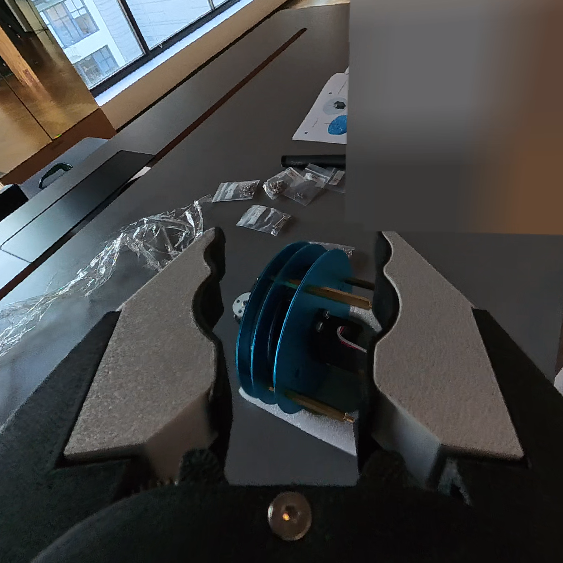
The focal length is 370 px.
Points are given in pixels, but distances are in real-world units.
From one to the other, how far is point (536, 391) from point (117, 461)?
3.06 inches

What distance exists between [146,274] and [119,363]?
382 mm

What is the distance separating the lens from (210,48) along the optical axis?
406.6cm

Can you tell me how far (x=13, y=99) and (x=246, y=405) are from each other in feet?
10.220

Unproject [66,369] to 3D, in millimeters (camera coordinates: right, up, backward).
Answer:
(-45, -18, -80)

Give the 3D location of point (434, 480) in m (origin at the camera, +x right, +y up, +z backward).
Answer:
(0.027, -0.035, -0.066)

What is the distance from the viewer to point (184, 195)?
1.729 ft

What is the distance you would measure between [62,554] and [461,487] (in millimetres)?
57

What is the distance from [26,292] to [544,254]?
1.911ft

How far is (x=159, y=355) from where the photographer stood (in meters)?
0.082

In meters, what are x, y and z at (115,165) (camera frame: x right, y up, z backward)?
(-0.284, 0.204, -0.636)

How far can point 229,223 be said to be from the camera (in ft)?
1.517

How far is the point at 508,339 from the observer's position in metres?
0.081

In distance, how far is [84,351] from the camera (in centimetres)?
8.5

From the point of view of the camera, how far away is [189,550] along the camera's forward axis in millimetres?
50

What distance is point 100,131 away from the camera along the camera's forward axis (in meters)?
3.005

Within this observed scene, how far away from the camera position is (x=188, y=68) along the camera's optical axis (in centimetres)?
392.5
